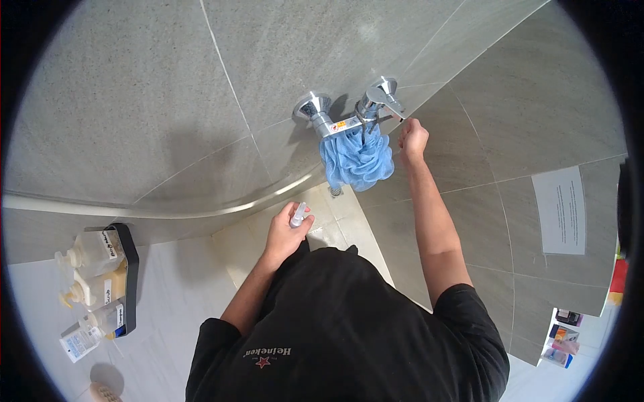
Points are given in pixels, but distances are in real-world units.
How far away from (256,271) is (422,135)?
490 millimetres

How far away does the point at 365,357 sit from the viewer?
0.183 metres

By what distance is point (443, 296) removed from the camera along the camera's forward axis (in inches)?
10.65

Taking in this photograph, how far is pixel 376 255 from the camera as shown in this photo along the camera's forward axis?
4.818 feet

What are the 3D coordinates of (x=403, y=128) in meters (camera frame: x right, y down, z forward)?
(0.224, -0.218, 0.481)

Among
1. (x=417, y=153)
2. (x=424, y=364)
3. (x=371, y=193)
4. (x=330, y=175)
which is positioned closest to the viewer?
(x=424, y=364)

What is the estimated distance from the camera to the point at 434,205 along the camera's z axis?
1.262 feet

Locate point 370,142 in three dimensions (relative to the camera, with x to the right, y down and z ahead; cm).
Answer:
(9.4, -12.3, 35.1)

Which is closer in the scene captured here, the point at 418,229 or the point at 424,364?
the point at 424,364

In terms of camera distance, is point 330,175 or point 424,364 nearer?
point 424,364

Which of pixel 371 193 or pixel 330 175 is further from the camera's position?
pixel 371 193

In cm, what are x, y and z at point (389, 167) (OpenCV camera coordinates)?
(13.8, -8.6, 38.4)

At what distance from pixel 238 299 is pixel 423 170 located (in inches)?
19.44

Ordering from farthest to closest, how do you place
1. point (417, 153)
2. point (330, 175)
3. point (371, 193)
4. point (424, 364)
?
point (371, 193), point (417, 153), point (330, 175), point (424, 364)

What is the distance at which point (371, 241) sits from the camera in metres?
1.461

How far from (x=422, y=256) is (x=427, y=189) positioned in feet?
0.473

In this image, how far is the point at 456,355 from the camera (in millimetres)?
157

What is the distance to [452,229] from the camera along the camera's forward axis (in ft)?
1.161

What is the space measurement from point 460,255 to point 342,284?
0.237 m

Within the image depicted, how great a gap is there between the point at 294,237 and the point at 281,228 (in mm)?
32

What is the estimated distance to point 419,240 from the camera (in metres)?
0.397

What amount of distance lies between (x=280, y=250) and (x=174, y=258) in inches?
28.35

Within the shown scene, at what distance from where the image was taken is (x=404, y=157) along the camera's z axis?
1.546 feet
